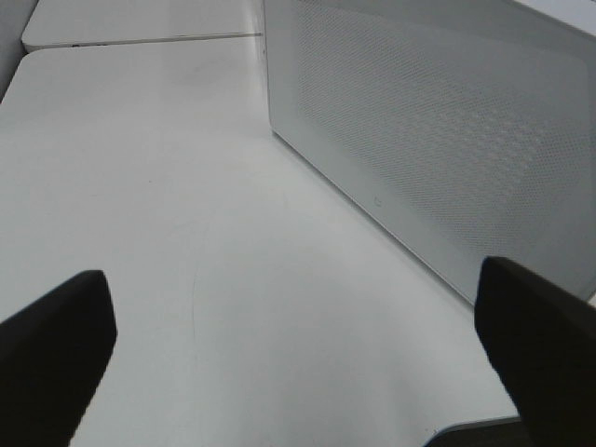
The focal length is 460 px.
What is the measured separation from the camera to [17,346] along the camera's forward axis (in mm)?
84

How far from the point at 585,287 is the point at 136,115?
50.3 cm

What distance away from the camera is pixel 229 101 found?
594 mm

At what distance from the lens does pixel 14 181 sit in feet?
1.655

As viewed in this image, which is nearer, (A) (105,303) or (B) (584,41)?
(A) (105,303)

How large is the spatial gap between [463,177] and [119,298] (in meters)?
0.305

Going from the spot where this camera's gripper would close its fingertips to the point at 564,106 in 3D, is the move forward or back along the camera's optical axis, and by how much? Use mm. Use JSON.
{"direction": "forward", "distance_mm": 123}

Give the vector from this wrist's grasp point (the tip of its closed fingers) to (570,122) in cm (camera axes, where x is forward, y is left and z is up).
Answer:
(12.5, -14.5, 7.4)

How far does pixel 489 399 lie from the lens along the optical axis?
351mm

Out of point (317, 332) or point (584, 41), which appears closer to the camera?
point (584, 41)

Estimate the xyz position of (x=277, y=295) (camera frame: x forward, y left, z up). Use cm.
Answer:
(41.0, 1.6, -8.2)

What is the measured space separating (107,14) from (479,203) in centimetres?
66.4

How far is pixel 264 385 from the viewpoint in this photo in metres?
0.359

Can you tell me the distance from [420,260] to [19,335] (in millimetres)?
385

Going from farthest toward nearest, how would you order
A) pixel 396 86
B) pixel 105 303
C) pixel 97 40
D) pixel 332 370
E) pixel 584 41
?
1. pixel 97 40
2. pixel 332 370
3. pixel 396 86
4. pixel 584 41
5. pixel 105 303

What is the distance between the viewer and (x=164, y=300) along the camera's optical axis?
40.8 centimetres

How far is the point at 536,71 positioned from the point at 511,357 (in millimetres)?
193

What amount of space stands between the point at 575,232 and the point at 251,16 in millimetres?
603

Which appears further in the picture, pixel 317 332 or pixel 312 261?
pixel 312 261

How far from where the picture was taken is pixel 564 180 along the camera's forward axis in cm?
26.4

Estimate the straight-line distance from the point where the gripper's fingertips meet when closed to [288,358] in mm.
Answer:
269

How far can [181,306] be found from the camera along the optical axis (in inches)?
15.89

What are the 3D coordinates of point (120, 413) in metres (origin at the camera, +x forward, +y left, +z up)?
(0.346, 0.131, -0.157)

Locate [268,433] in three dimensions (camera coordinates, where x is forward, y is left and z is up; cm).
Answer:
(33.7, 2.0, -16.7)

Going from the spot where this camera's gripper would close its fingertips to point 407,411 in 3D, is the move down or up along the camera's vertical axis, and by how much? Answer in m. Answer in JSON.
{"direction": "down", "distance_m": 0.124}

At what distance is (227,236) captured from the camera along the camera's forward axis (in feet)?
1.486

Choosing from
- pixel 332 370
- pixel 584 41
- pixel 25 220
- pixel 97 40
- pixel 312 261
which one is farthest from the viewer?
pixel 97 40
